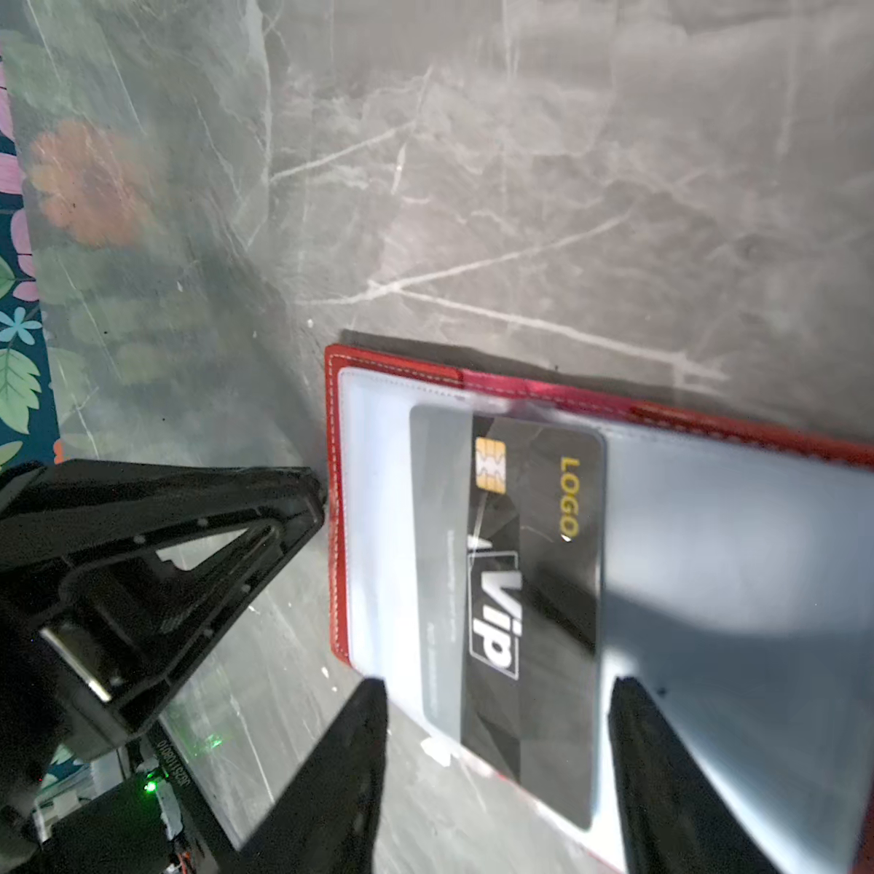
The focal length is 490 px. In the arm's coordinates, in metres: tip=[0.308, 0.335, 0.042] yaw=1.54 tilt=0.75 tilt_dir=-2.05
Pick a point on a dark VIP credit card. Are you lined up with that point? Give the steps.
Dark VIP credit card: pixel (517, 657)
Spot straight below the gripper: (552, 647)
Offset right in the picture: about -0.010 m
Offset up in the picture: about -0.006 m
Picture right, in the arm's axes = (cos(yaw), sin(yaw)) = (cos(1.54), sin(1.54)) = (0.031, 1.000)
Picture up, in the arm's axes = (-sin(yaw), cos(yaw)) = (-1.000, 0.031)
Move = offset right * picture right + offset up * picture up = -0.010 * (0.031, 1.000) + (-0.006) * (-1.000, 0.031) = (0.006, -0.010) m
New position = tip + move = (0.308, 0.335) + (0.006, -0.010) = (0.314, 0.325) m
Distance to move = sqrt(0.006^2 + (-0.010)^2) = 0.012 m
Lined up (within 0.02 m)? 0.012 < 0.02, so yes
